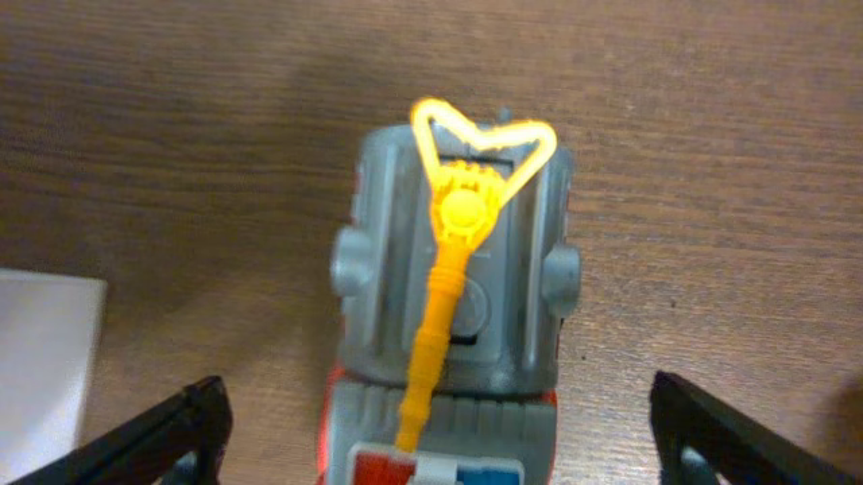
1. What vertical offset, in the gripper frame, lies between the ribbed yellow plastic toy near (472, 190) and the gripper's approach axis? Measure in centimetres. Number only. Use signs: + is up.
+4.7
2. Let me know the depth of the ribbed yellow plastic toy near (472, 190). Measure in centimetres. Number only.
7.7
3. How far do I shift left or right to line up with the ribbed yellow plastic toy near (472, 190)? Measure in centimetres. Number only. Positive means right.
+0.8
